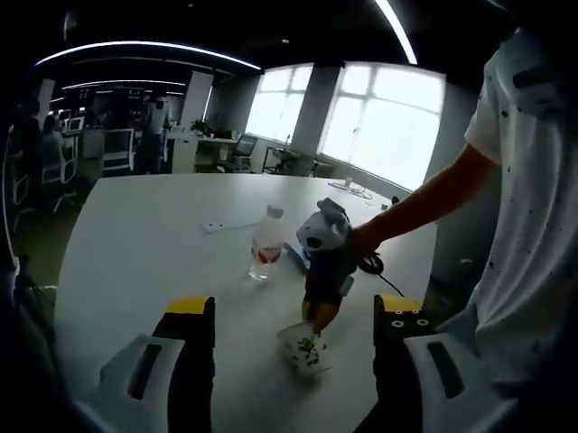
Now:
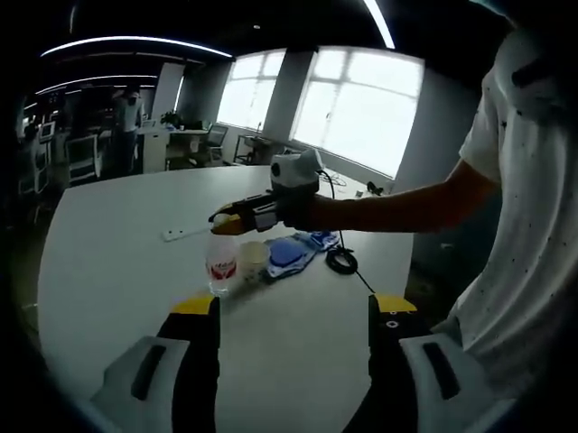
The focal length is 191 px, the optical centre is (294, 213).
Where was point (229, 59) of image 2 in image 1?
[258, 71]
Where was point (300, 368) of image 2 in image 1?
[330, 350]
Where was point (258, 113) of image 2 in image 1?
[287, 126]
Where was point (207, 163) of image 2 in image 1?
[236, 171]
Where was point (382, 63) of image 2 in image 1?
[406, 79]
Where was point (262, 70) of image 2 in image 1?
[290, 84]
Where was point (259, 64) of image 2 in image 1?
[288, 78]
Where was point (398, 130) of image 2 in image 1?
[422, 146]
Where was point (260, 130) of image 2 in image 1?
[288, 143]
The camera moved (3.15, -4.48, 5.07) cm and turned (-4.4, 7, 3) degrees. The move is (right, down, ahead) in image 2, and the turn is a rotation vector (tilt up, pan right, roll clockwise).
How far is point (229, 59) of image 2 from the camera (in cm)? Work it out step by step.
In image 1: (258, 71)
Lens distortion: too large to triangulate
Estimated depth: about 339.4 cm
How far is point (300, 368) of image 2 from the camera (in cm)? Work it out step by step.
In image 1: (330, 350)
Lens distortion: too large to triangulate
Estimated depth: about 24.3 cm
